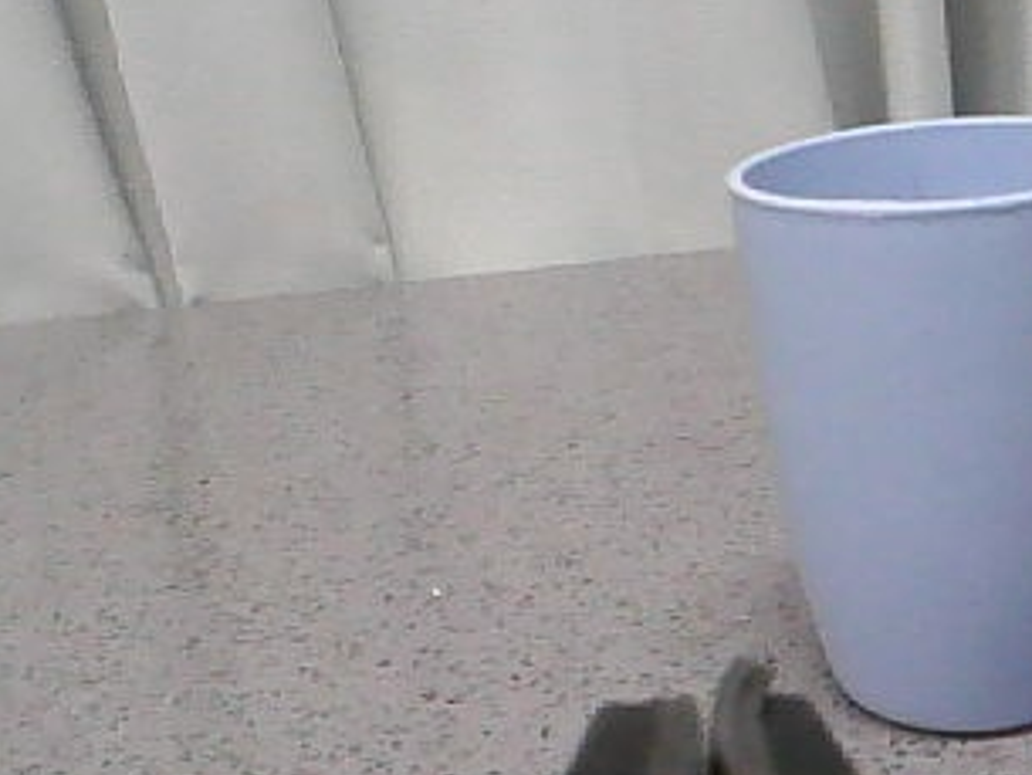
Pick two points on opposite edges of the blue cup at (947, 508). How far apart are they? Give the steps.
Physical span ≈ 12.0 cm
Endpoints: (947, 120), (947, 729)
Span in pixels = 729 - 120 = 609 px
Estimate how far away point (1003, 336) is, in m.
0.271
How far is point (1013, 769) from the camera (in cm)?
30.0
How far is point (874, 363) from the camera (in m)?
0.277
